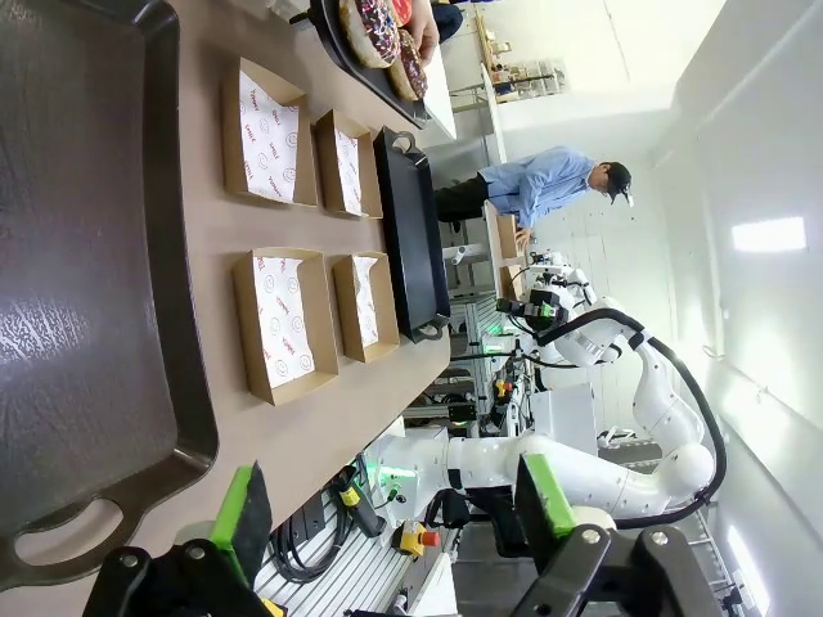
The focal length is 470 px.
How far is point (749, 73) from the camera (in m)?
1.954
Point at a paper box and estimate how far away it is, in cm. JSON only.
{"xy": [266, 142], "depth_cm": 47.3}
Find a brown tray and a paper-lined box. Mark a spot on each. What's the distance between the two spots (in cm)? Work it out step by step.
Brown tray: at (107, 417), depth: about 26.5 cm
Paper-lined box: at (278, 327), depth: about 47.5 cm
Difference across the image: about 8.9 cm
Depth difference = 47.5 - 26.5 = 21.0 cm
Straight-line distance = sqrt(difference across the image^2 + depth difference^2) = sqrt(8.9^2 + 21.0^2) = 22.8 cm
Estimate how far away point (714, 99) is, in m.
2.566
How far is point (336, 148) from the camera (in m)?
0.589
